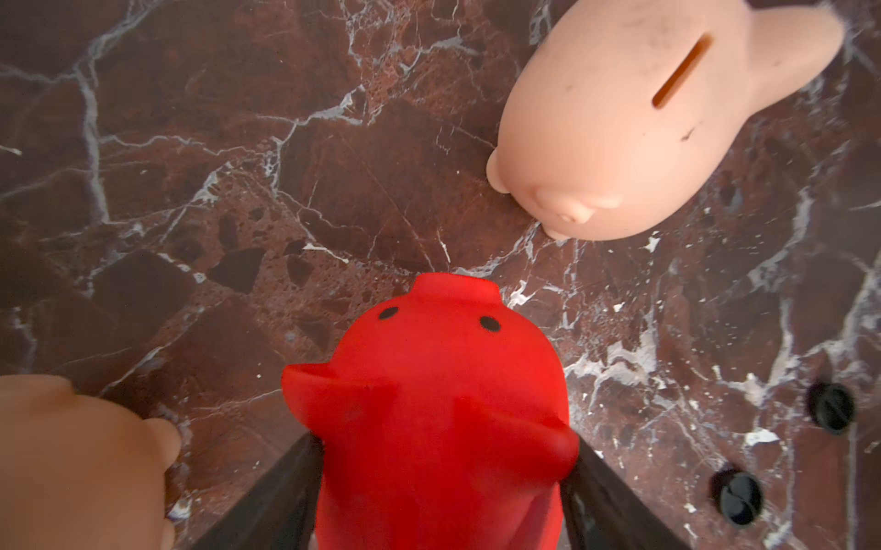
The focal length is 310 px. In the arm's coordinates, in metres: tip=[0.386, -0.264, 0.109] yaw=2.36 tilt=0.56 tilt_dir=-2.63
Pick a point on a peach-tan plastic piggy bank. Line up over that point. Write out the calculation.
Peach-tan plastic piggy bank: pixel (644, 83)
Where the gripper would land: (438, 448)
Error right in the picture ≈ 0.073 m
Error up in the picture ≈ 0.114 m
Picture right, in the arm's axes = (cos(yaw), sin(yaw)) = (cos(2.36), sin(2.36)) = (-0.710, 0.704)
Picture up, in the arm's axes = (-sin(yaw), cos(yaw)) = (-0.704, -0.710)
Move = error right × picture right + error up × picture up = 0.073 × (-0.710, 0.704) + 0.114 × (-0.704, -0.710) = (-0.132, -0.030) m
Goal = tip + move = (0.386, -0.264) + (-0.132, -0.030) = (0.254, -0.294) m
Distance to move = √((-0.132)² + (-0.030)²) = 0.135 m
Lined up to begin with (within 0.02 m)? 0.135 ≥ 0.02, so no
